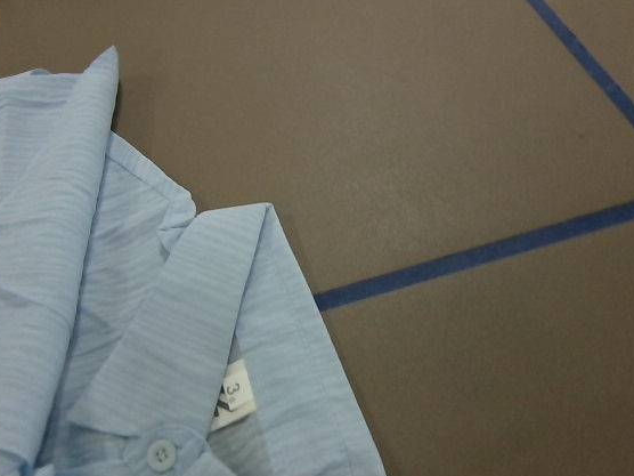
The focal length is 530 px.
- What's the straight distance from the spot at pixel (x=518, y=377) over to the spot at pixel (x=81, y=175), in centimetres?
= 25.7
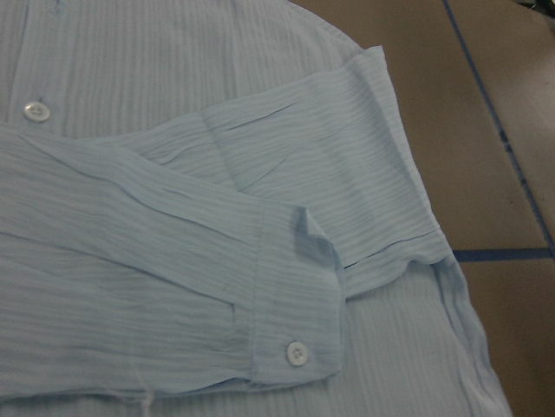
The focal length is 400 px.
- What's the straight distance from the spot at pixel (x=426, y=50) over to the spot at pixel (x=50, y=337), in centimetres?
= 42.6
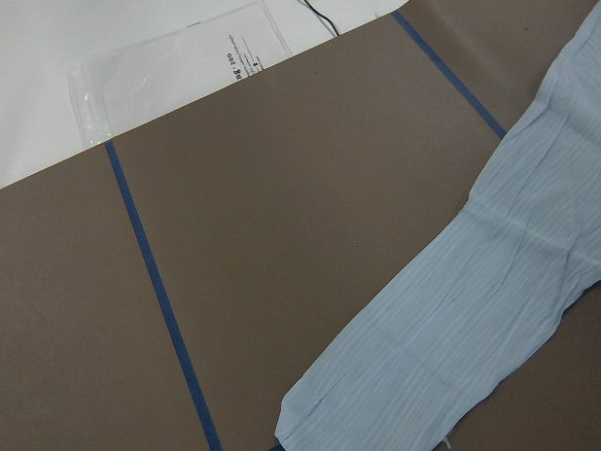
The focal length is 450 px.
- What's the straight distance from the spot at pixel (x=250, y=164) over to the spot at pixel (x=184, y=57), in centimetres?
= 33.0
